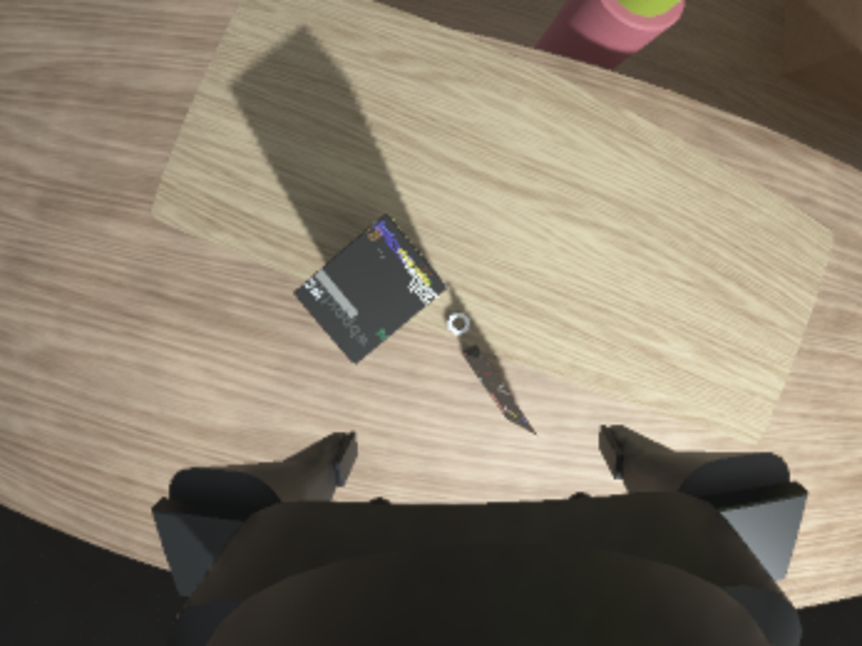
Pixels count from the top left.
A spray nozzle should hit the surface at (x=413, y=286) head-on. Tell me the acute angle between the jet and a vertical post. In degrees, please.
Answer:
0
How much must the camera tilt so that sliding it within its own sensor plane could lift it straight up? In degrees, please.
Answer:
80
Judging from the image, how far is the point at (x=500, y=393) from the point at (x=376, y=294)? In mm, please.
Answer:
163
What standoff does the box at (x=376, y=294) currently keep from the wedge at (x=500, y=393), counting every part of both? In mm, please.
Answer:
65
